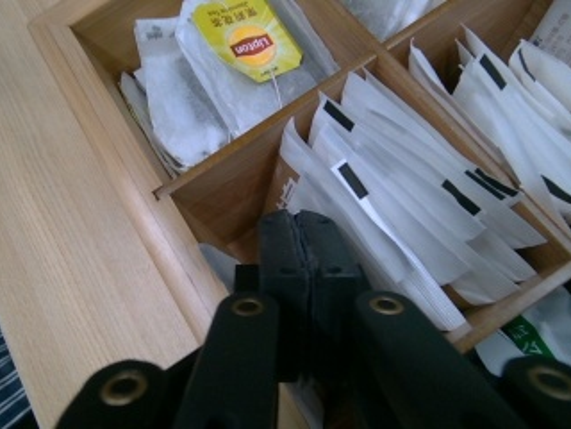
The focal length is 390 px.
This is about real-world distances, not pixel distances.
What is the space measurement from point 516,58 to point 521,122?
2.2 centimetres

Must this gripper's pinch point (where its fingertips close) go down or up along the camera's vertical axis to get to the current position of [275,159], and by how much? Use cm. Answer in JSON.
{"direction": "up", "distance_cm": 2.3}

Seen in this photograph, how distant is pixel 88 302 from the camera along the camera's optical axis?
0.169 metres

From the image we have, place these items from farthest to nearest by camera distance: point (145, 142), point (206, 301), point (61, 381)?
point (61, 381), point (145, 142), point (206, 301)

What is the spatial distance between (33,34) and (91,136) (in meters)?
0.045

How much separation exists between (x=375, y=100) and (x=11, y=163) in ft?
0.619

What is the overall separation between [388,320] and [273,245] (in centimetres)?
2.8

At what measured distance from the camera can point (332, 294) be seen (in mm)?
72

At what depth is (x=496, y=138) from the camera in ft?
0.332

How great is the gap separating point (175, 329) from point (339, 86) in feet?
0.388

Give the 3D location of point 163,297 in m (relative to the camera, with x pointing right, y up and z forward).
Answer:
(-0.054, -0.036, 0.167)

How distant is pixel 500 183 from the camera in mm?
90

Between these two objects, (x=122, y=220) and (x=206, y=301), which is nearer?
(x=206, y=301)

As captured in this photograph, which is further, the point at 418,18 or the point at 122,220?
the point at 122,220

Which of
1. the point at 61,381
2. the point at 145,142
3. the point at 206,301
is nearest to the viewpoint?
the point at 206,301

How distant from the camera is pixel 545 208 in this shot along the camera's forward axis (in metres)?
0.090

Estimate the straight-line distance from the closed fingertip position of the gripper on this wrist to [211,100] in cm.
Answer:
5.1

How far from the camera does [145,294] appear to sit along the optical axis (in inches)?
6.60

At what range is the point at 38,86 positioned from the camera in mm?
203

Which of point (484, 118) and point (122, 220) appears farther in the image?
point (122, 220)

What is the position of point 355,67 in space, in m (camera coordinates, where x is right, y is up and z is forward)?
(0.019, 0.039, 0.104)

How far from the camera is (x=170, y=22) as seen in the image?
0.413 feet

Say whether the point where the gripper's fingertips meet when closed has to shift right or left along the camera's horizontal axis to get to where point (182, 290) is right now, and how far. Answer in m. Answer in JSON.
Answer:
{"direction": "left", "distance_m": 0.026}

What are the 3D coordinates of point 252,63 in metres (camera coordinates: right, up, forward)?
(-0.011, 0.048, 0.122)

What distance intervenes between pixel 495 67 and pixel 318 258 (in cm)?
7.7

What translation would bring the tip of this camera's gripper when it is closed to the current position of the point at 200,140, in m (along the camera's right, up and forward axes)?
(-0.028, 0.030, 0.009)

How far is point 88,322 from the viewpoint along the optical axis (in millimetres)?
166
